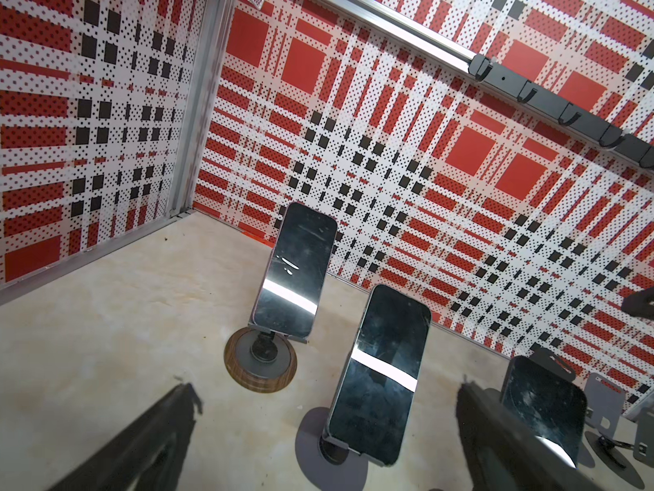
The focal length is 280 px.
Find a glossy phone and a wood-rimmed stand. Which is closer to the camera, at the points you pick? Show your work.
Glossy phone: at (372, 401), depth ≈ 26.2 cm
Wood-rimmed stand: at (260, 360), depth ≈ 34.1 cm
Compare the depths: 26.2 < 34.1
Closer: glossy phone
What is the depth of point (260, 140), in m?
0.590
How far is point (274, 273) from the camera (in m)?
0.324
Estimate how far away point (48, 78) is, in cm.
30.2
